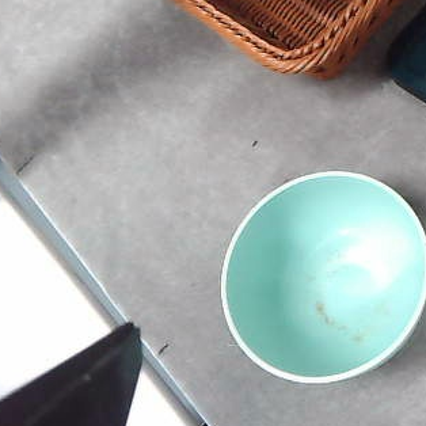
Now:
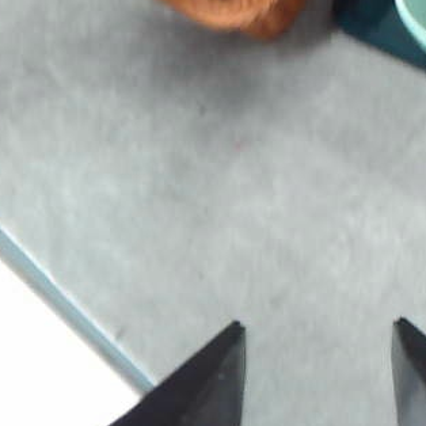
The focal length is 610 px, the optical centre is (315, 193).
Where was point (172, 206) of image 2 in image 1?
[220, 233]
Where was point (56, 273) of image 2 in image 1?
[108, 283]
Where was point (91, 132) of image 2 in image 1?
[150, 151]
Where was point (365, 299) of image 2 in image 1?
hidden
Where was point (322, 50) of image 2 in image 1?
[373, 98]
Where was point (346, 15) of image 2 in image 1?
[399, 68]
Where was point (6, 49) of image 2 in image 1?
[76, 61]
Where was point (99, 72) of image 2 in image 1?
[162, 94]
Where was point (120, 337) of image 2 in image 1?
[162, 351]
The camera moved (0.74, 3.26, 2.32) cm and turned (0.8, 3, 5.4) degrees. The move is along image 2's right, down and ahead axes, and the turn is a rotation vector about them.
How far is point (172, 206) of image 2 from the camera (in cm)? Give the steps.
Match in image 1: (220, 233)
Lens distortion: small
Without the rotation = (220, 233) rotated by (-0.8, -3, -5.4) degrees = (192, 252)
Parallax in y = 252 − 206 = 46 px
Pixels from centre = 252 − 193 = 59 px
Depth = (focal length × move down − pixels from centre × move ahead) / parallax = (610 × 3.26 − 59 × 2.32) / 46 = (1988.6 − 136.88) / 46 = 1851.72 / 46 = 40.3 cm
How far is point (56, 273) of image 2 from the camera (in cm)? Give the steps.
Match in image 1: (108, 283)
Lens distortion: small
Without the rotation = (108, 283) rotated by (-0.8, -3, -5.4) degrees = (81, 315)
Parallax in y = 315 − 273 = 42 px
Pixels from centre = 315 − 193 = 122 px
Depth = (focal length × move down − pixels from centre × move ahead) / parallax = (610 × 3.26 − 122 × 2.32) / 42 = (1988.6 − 283.04) / 42 = 1705.56 / 42 = 40.6 cm
